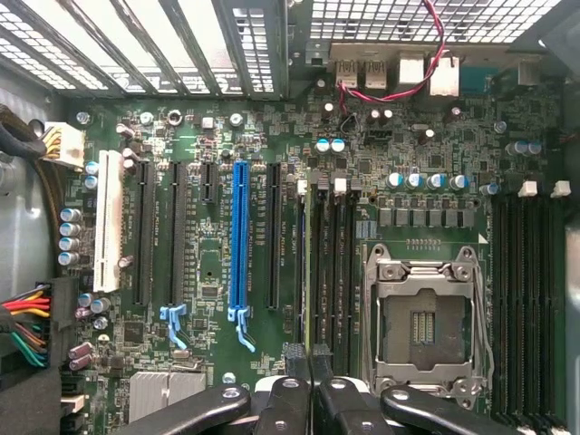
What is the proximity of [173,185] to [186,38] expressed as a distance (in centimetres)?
8.8

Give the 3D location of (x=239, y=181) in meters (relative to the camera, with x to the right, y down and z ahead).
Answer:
(-0.030, -0.025, 0.220)

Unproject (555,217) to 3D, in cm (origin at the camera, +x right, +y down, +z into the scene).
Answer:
(17.0, -0.3, 22.5)

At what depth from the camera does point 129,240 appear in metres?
0.227

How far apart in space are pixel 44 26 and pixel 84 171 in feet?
0.313

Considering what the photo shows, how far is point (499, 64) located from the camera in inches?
8.35

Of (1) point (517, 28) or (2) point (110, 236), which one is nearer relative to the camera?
(1) point (517, 28)

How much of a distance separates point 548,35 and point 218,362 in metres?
0.258

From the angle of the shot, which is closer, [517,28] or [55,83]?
[517,28]

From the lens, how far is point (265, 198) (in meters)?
0.227

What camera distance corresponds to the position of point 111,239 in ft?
0.715

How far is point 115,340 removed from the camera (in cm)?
22.5

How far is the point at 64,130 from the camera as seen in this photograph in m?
0.210

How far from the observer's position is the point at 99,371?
22.3 cm

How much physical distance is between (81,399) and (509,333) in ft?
0.889

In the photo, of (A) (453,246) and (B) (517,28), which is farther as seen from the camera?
(A) (453,246)

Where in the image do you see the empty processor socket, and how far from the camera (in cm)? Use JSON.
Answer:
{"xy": [423, 318], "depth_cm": 22.2}

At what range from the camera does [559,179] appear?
22.7 centimetres
